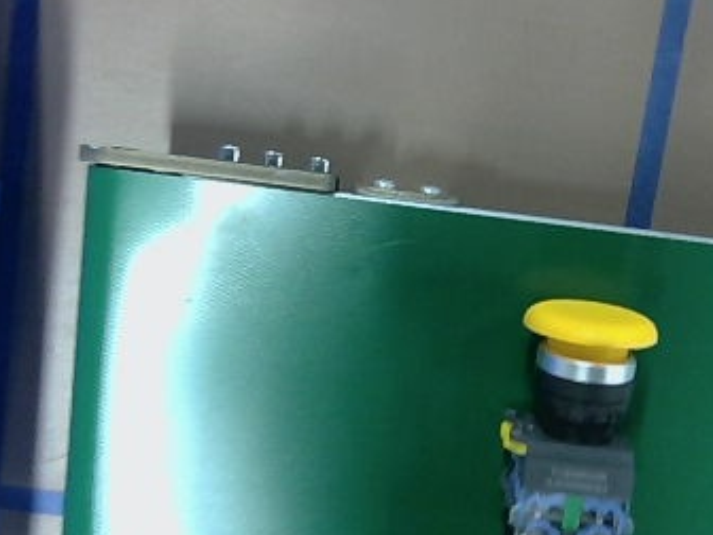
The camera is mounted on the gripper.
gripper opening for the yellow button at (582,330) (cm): 1.9
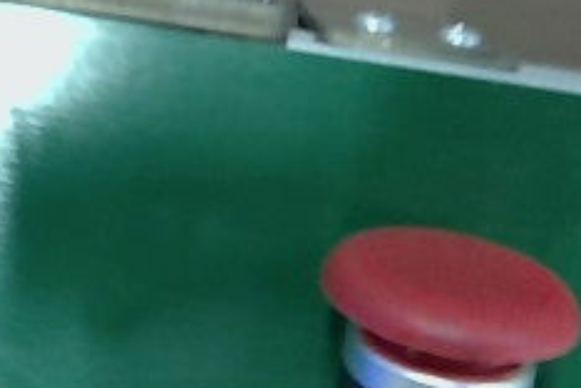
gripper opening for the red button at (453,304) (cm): 2.3
